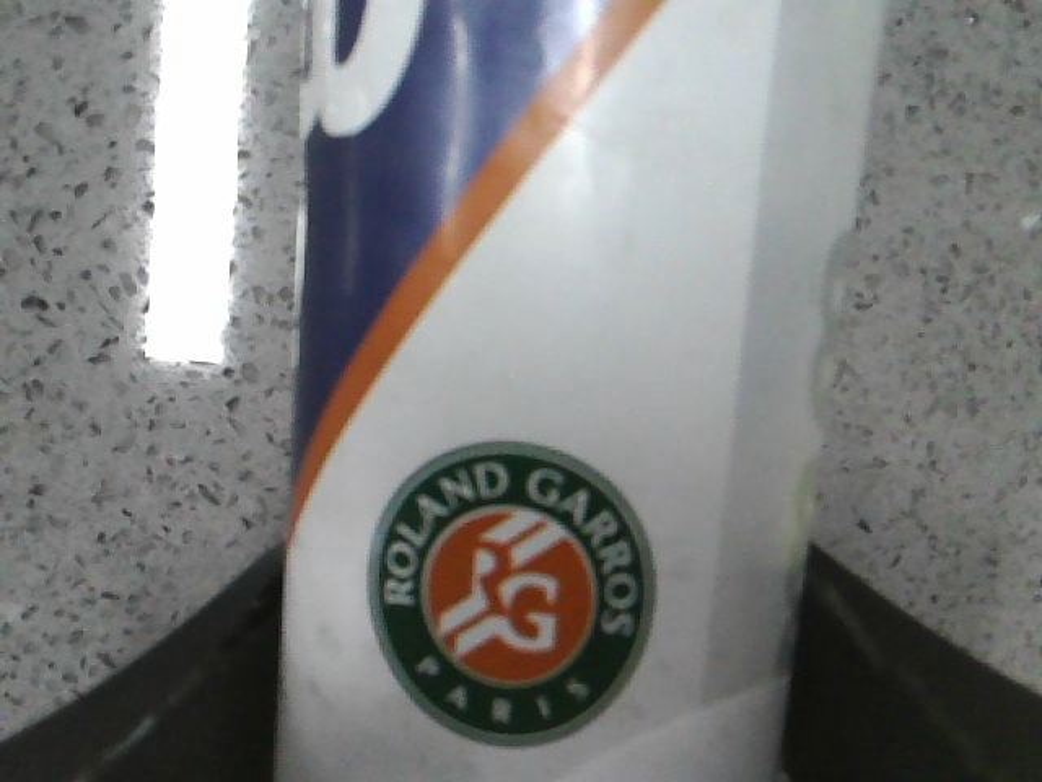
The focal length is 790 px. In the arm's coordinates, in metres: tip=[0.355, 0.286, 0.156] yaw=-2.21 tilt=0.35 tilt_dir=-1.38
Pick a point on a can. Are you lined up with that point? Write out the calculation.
Can: at (580, 204)
Going straight down, the gripper lands at: (531, 590)
Offset right in the image: about -0.005 m (measured parallel to the ground, though from here the point appears right of the landing spot)
Offset up in the image: about 0.051 m
Image right, in the arm's axes = (cos(yaw), sin(yaw)) = (cos(-2.21), sin(-2.21)) = (-0.597, -0.803)
Image up, in the arm's axes = (-sin(yaw), cos(yaw)) = (0.803, -0.597)
Move = offset right * image right + offset up * image up = -0.005 * (-0.597, -0.803) + 0.051 * (0.803, -0.597) = (0.044, -0.026) m
Goal = tip + move = (0.355, 0.286) + (0.044, -0.026) = (0.399, 0.260) m
Distance to move = sqrt(0.044^2 + (-0.026)^2) = 0.051 m
Lined up (within 0.02 m)? 0.051 >= 0.02, so no
